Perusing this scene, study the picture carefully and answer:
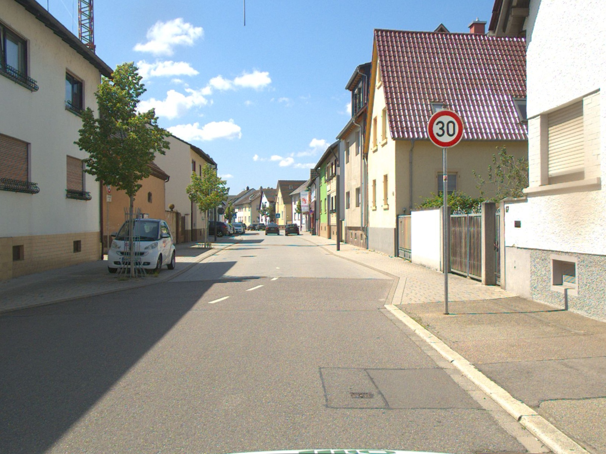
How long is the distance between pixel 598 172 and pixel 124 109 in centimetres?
1191

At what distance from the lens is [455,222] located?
17090 mm

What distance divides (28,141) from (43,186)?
5.19 feet

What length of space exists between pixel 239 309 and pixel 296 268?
25.7 feet

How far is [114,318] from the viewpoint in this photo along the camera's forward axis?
10003mm

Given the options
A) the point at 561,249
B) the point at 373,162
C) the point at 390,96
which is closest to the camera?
the point at 561,249

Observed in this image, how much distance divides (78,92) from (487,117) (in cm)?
1688

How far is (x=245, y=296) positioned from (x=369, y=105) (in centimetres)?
2104

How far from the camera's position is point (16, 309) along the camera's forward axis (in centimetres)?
1151

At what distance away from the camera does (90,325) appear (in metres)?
9.42

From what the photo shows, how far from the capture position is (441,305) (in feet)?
35.2

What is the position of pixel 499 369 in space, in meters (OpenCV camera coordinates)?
(2.01, 1.39, 6.25)

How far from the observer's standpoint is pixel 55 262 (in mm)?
18997

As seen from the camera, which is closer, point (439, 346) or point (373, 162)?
point (439, 346)

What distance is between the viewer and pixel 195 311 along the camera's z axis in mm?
10647

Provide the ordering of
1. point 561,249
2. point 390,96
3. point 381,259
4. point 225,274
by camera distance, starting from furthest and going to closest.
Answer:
1. point 390,96
2. point 381,259
3. point 225,274
4. point 561,249

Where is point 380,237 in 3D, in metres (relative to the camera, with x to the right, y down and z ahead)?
(3.74, 0.49, 29.27)

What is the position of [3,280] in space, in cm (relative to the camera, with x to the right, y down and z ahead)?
(-745, 126, 1536)

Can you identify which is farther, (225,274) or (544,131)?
(225,274)

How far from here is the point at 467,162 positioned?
2636cm

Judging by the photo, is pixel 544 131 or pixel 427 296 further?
pixel 427 296

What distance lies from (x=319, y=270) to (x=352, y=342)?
10.5m

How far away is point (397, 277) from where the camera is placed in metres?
16.1
